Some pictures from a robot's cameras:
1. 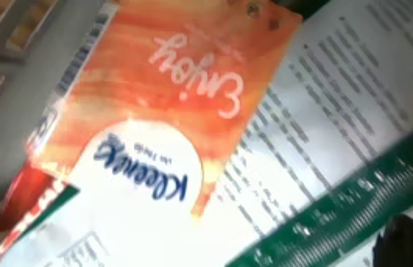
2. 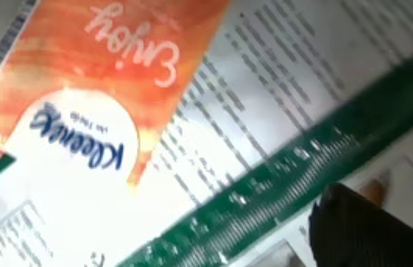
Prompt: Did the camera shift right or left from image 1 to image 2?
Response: Right

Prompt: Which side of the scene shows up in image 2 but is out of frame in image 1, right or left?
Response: Right

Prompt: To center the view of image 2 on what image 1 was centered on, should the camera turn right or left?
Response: Left

